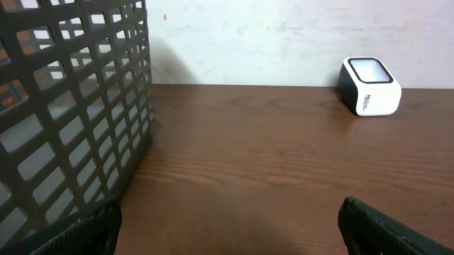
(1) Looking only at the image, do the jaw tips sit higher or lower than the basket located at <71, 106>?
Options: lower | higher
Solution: lower
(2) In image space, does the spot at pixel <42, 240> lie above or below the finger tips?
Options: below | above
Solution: below
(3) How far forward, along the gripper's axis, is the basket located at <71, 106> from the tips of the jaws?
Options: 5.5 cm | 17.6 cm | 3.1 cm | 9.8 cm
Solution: 9.8 cm
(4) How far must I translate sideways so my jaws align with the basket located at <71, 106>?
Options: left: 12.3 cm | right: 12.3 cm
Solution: left: 12.3 cm
